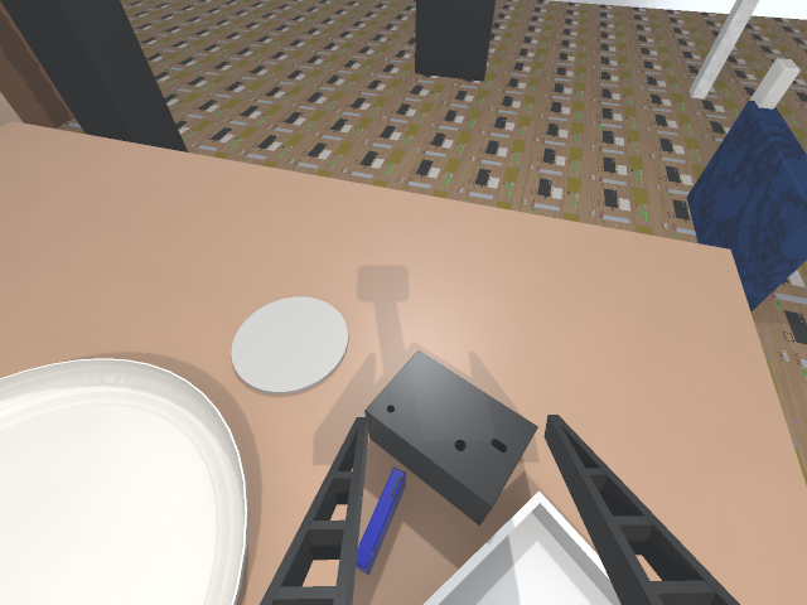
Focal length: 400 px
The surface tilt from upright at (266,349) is 90°.
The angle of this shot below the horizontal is 50°.
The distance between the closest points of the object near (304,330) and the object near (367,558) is 3.7 inches.
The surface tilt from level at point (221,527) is 22°.
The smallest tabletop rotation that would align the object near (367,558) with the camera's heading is 24°.
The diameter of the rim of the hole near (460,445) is 0.3 inches.
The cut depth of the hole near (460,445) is 0.4 inches.
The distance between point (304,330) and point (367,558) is 7.2 inches.
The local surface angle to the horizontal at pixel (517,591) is 0°.
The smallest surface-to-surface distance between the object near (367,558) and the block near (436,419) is 0.4 inches.
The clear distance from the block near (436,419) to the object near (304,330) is 2.3 inches.
